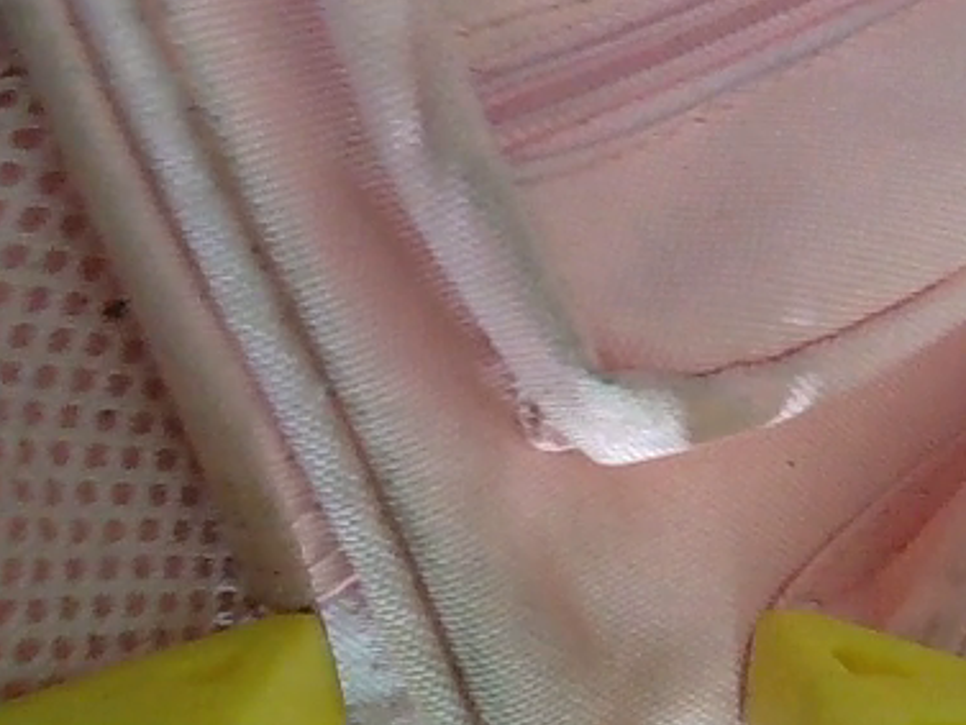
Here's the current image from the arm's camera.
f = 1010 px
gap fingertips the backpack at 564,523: 1.3 centimeters
